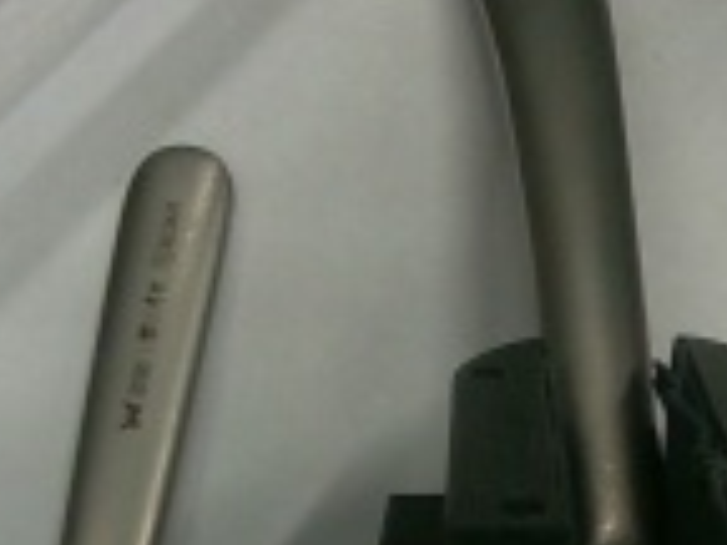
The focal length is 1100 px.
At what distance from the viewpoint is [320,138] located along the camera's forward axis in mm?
145

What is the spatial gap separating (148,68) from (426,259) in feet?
0.151

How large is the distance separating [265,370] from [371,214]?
0.024 metres

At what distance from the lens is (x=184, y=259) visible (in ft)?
0.448

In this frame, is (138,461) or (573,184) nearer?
(573,184)

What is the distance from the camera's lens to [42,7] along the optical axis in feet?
0.518

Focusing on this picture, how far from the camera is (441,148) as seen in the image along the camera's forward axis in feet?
0.470

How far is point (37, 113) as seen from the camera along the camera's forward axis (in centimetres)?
15.1

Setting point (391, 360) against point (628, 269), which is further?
point (391, 360)

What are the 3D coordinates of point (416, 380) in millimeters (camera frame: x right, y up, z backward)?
(7, -13, -129)

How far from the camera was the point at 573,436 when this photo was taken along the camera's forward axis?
3.72 inches

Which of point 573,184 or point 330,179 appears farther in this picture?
point 330,179

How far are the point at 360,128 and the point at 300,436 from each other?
1.65 inches

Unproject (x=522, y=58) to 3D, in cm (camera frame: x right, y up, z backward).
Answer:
(1.7, 2.2, -11.5)

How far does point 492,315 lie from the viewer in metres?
0.133

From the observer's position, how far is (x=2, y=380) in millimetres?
135

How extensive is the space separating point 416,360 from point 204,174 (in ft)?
0.117

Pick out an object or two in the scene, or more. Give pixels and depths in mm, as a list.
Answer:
- dull steel utensil handle (583, 219): 102 mm
- metal handle (562, 123): 107 mm
